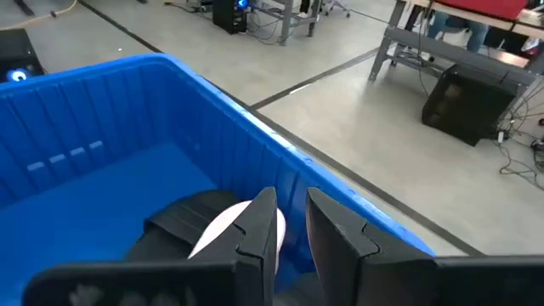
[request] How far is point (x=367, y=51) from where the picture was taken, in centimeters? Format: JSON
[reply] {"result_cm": 365.4}
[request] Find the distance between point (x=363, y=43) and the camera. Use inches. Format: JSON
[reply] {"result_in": 151.6}
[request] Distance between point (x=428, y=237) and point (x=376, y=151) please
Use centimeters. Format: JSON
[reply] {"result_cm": 74.3}
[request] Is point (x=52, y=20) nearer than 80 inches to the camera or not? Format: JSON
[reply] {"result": false}
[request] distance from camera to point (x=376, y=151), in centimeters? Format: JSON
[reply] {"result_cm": 213.4}
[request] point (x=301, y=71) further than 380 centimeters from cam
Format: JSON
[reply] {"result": false}
